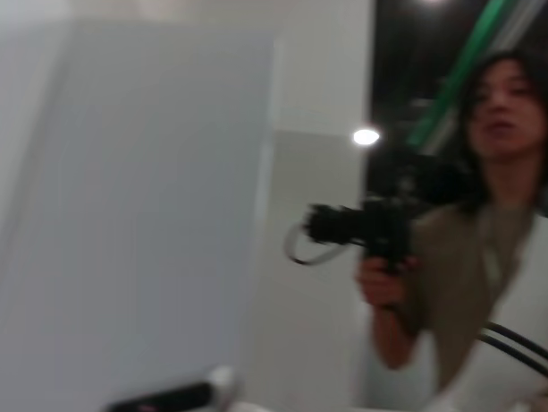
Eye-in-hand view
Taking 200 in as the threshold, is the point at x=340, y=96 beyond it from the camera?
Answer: No
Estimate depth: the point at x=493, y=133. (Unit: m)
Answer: 0.953 m
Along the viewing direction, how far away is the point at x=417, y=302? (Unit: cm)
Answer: 101.2 cm
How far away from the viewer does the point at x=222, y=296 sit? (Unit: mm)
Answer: 825 mm
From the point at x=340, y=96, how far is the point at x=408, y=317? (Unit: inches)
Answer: 48.8 in
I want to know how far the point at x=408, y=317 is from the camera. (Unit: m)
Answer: 1.002 m
